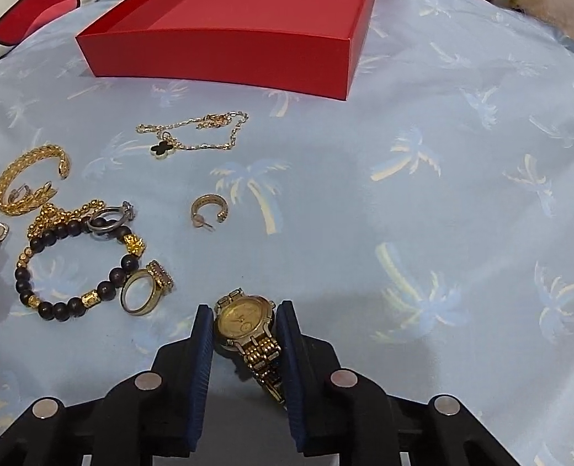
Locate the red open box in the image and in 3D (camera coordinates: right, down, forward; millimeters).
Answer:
(222, 55), at (-43, -127, 216)

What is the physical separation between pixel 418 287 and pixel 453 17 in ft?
1.083

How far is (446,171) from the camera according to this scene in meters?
0.182

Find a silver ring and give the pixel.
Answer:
[109,220]

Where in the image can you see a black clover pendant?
(160, 149)

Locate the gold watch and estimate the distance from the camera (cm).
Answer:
(244, 320), 11.0 cm

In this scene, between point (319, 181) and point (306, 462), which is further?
point (319, 181)

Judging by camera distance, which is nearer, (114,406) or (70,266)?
(114,406)

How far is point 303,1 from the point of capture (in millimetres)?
321

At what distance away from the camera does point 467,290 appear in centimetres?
13.5

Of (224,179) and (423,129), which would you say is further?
(423,129)

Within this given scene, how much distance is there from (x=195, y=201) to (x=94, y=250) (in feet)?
0.184

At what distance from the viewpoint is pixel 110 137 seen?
20.0cm

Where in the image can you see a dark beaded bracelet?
[67,270]

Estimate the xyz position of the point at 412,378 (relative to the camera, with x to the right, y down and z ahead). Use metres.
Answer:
(0.048, 0.053, 0.114)

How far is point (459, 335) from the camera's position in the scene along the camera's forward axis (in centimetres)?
12.3

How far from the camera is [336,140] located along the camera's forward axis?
0.196 m

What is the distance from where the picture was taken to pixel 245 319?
0.110m

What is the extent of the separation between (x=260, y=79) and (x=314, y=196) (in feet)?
0.372

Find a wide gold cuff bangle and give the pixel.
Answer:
(28, 182)

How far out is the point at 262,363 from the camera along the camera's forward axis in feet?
0.347

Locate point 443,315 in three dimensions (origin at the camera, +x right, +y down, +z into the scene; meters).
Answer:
(0.066, 0.034, 0.129)

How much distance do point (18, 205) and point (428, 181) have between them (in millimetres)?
241
